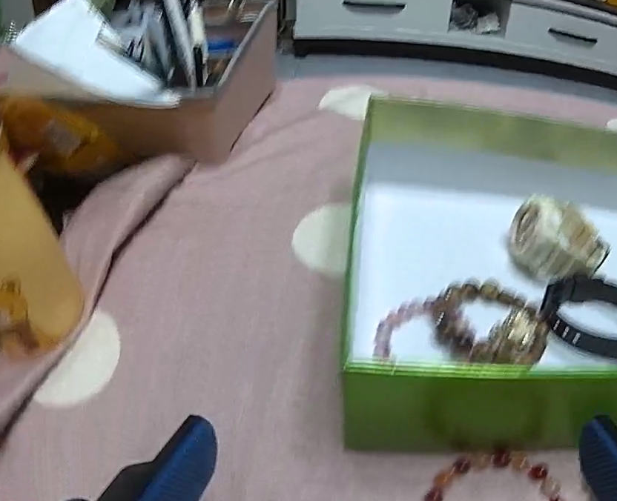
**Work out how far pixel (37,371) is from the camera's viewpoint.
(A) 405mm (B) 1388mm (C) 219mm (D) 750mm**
C

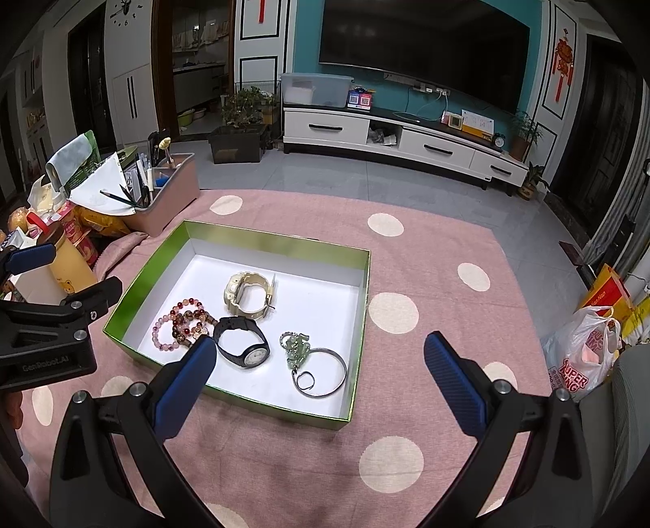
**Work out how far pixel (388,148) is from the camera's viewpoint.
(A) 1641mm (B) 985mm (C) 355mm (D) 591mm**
A

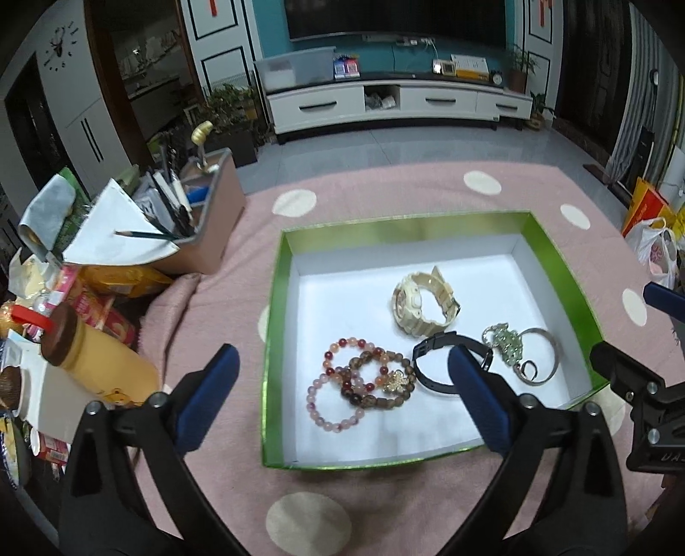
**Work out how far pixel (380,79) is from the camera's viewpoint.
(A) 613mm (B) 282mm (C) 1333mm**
C

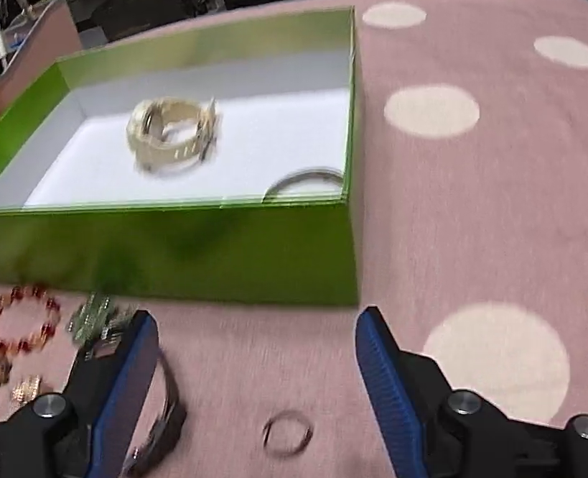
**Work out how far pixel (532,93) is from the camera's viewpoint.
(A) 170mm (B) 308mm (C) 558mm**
B

